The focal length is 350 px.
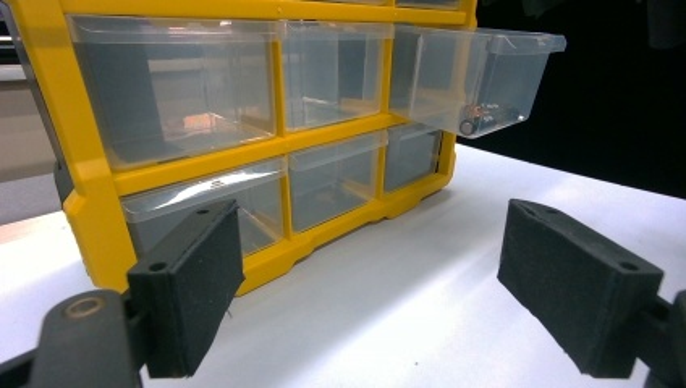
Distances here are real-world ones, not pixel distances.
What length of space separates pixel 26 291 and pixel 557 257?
368mm

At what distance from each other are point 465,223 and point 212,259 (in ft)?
1.179

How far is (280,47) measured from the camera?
0.246m

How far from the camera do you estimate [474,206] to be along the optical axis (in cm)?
43.8

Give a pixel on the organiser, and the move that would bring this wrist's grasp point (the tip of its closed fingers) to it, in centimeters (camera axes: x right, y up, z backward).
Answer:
[89, 201], offset (-14.5, 0.4, -7.2)

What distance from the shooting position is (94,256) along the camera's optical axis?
0.642 ft

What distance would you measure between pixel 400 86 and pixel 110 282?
27.5 cm

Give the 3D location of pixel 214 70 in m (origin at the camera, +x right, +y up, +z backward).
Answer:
(-0.082, 0.079, -0.222)

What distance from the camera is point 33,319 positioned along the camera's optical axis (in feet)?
0.833

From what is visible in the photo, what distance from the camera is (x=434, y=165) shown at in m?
0.456

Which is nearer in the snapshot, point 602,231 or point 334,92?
point 334,92

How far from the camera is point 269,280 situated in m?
0.296

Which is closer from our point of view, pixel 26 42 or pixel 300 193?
pixel 26 42

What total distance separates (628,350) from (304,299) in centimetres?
23.5

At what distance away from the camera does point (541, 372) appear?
0.225m

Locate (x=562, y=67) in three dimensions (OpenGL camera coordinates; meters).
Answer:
(0.584, 0.339, -0.929)

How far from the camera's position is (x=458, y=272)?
0.317 m

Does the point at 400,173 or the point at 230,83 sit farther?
the point at 400,173
